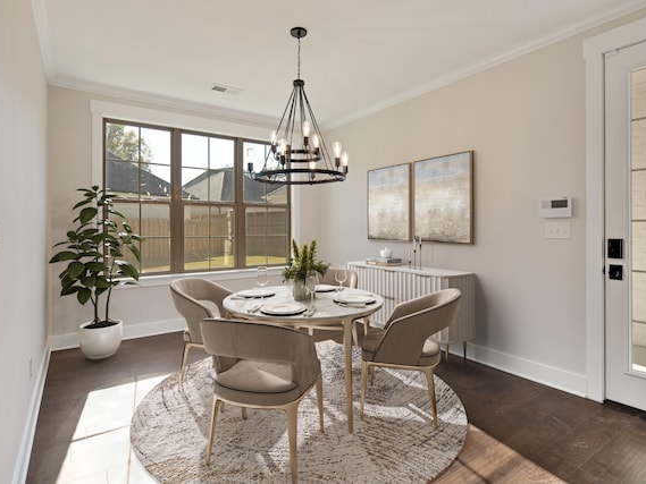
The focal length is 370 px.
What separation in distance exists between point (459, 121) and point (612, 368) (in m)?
2.39

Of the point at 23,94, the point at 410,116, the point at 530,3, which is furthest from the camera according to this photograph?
the point at 410,116

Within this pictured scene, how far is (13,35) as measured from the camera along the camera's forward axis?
1836mm

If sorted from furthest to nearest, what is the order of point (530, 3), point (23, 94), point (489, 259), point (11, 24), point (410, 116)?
1. point (410, 116)
2. point (489, 259)
3. point (530, 3)
4. point (23, 94)
5. point (11, 24)

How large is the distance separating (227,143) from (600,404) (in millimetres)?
4653

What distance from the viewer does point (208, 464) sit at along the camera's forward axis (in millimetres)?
1920

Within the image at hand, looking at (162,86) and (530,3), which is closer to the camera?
(530,3)

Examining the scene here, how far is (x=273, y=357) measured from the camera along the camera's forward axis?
1811 millimetres

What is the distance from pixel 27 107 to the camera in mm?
2315

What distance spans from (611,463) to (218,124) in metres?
4.73

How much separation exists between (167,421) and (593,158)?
3.43m

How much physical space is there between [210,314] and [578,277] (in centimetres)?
271

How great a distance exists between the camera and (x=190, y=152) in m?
4.65

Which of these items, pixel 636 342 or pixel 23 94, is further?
pixel 636 342

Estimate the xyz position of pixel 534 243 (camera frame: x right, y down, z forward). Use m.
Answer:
(1.74, 0.01, 3.14)

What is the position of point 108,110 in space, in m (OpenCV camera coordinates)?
(-2.32, -1.42, 3.97)

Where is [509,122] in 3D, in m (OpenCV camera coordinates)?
(1.61, -1.03, 3.28)

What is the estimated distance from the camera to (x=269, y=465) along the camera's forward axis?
1933mm

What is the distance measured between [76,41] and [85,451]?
3043 millimetres

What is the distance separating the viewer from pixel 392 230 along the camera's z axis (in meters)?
4.40

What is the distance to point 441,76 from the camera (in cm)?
372

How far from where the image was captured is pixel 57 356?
11.5 ft
